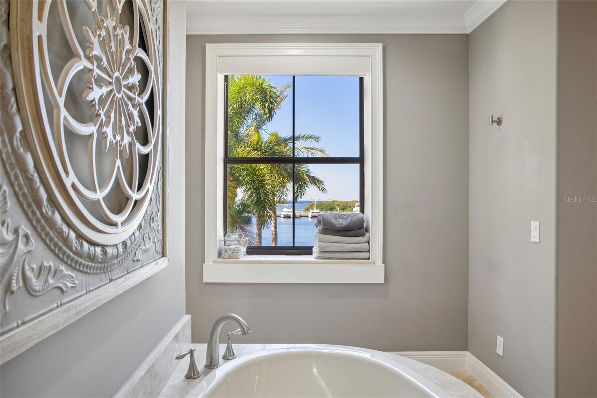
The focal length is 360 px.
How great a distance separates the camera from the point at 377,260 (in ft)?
8.32

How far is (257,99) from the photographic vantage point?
2779 mm

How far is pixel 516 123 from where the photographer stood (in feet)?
6.64

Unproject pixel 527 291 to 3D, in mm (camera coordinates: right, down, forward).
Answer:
(1228, 495, 1927)

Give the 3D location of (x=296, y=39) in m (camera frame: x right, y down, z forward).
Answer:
(-0.01, -1.13, 2.55)

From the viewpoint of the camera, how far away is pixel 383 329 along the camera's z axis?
8.34ft

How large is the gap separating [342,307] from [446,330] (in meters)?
0.76

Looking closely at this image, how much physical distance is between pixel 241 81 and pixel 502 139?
1849 mm

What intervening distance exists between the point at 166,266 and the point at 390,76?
206 cm

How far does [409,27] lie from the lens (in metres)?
2.53

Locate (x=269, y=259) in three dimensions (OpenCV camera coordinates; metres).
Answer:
(-0.21, 0.44, 2.61)

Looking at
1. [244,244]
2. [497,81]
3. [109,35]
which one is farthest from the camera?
[244,244]

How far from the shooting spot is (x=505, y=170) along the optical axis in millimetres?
2123

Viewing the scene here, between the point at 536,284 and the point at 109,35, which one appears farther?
the point at 536,284

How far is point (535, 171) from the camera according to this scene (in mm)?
1866

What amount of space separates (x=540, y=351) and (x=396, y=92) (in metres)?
1.78

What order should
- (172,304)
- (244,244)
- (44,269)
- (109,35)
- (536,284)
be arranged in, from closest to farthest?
(44,269) < (109,35) < (172,304) < (536,284) < (244,244)

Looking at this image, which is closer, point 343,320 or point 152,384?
point 152,384

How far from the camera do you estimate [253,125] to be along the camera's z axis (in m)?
2.78

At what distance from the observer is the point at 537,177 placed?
6.07ft

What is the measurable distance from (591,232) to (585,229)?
1.3 inches

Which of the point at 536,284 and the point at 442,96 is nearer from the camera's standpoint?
the point at 536,284

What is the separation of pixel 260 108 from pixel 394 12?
1160 millimetres
